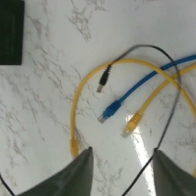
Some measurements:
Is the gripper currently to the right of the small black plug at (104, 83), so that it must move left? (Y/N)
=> Y
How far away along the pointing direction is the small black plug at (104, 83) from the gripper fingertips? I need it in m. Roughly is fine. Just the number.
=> 0.20
